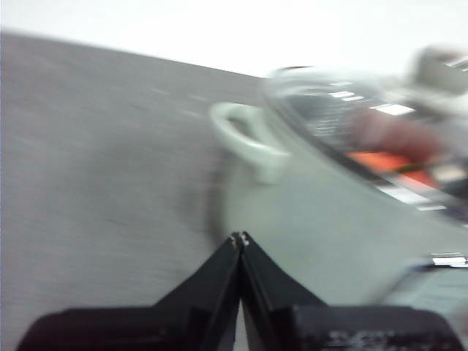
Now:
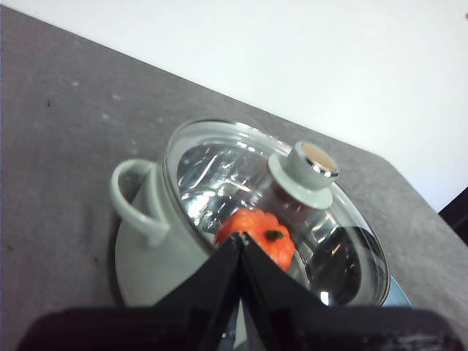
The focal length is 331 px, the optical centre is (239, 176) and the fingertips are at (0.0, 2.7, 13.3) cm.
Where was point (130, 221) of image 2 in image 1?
[239, 150]
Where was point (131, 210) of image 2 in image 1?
[238, 137]
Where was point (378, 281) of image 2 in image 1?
out of view
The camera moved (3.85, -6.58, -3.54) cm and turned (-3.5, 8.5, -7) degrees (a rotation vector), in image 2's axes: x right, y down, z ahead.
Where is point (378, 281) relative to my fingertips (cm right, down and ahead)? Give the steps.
Same point in image 1: out of view, so can't triangulate
Depth ≈ 31.2 cm
Right of the camera = (x - centre x) · depth / focal length = (378 - 239) · 31.2 / 331 = 13.1 cm
Down from the camera = (y - centre y) · depth / focal length = (281 - 176) · 31.2 / 331 = 9.9 cm
From the fingertips = (right, down, depth) - fingertips = (13.1, 9.9, 31.2) - (0.0, 2.7, 13.3) = (13.1, 7.2, 17.9) cm
Is that point where the fingertips would close? no
